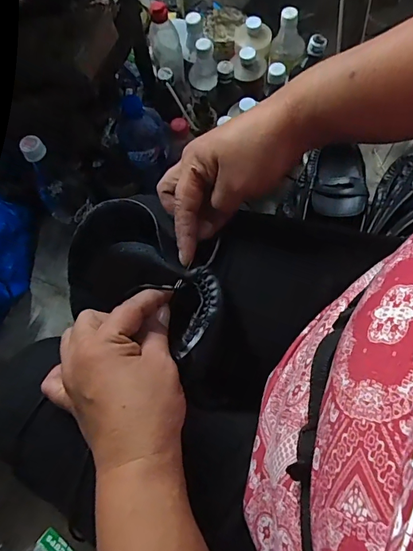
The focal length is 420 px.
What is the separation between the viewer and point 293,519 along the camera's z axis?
219 millimetres

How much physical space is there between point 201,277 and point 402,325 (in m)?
0.165

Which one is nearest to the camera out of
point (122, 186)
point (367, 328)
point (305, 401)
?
point (367, 328)

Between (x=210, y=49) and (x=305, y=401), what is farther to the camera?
(x=210, y=49)

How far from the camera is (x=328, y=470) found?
18.2 cm

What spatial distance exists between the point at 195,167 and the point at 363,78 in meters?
0.125

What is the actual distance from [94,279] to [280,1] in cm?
99.7

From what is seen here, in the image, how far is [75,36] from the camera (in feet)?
1.976

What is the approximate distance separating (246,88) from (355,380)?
30.01 inches

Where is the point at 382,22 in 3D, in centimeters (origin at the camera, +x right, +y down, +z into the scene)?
(42.5, -61.1, 101.5)

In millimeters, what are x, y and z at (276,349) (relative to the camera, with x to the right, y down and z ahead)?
(57, 60, 339)

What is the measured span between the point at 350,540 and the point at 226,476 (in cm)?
14.3

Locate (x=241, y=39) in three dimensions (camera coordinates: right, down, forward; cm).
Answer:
(7.1, -47.4, 84.1)

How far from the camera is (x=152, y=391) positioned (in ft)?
0.810

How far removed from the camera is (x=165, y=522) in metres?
0.214

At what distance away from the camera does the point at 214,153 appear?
11.72 inches

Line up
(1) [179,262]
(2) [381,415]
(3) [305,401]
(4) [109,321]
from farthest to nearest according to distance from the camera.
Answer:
(1) [179,262], (4) [109,321], (3) [305,401], (2) [381,415]

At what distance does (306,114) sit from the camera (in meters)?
0.282

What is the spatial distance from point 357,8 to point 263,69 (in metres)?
0.275

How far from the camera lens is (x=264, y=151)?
0.292 meters

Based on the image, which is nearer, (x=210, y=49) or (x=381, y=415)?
(x=381, y=415)

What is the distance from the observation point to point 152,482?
0.735ft

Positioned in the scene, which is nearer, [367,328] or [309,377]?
[367,328]
